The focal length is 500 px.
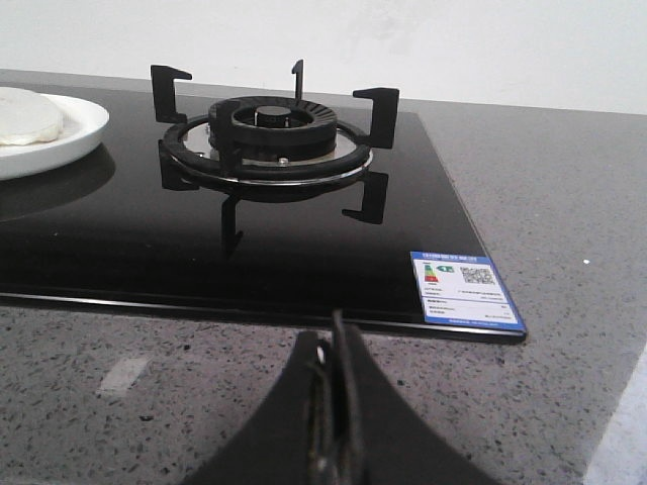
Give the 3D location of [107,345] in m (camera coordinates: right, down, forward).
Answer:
(-0.091, 0.049, 0.214)

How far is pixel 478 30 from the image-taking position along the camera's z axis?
0.64 m

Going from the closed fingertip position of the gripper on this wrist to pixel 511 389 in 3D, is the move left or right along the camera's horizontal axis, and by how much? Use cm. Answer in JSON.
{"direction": "right", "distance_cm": 7.5}

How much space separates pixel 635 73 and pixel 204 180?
1.971ft

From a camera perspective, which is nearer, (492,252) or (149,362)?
(149,362)

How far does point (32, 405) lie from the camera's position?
0.18 metres

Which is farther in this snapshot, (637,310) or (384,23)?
(384,23)

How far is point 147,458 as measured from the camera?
168mm

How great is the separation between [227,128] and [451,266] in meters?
0.20

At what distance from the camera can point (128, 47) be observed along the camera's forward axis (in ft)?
2.17

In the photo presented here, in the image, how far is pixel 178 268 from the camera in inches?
10.23

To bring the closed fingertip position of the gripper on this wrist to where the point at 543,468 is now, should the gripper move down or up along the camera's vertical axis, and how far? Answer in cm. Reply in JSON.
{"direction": "down", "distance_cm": 5.0}

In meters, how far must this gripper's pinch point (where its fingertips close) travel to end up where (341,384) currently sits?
0.03

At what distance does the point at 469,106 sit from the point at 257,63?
288 millimetres

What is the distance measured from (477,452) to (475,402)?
2.4 cm

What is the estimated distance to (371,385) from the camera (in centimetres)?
8.6

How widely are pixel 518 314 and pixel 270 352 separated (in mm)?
121

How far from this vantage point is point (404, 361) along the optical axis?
21.5 cm

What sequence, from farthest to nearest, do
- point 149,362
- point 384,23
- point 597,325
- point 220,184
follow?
1. point 384,23
2. point 220,184
3. point 597,325
4. point 149,362

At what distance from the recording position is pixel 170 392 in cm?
19.3

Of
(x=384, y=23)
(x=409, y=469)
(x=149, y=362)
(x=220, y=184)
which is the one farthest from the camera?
(x=384, y=23)

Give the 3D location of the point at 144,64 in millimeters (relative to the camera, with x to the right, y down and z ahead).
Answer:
(-236, -223, 670)

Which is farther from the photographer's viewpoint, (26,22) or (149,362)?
(26,22)

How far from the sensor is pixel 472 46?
25.48 inches

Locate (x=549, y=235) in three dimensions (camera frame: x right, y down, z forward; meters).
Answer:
(0.154, 0.003, 0.336)

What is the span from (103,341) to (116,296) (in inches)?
1.05

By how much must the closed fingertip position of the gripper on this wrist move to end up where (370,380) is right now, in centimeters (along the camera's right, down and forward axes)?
(0.6, -0.6, -2.9)
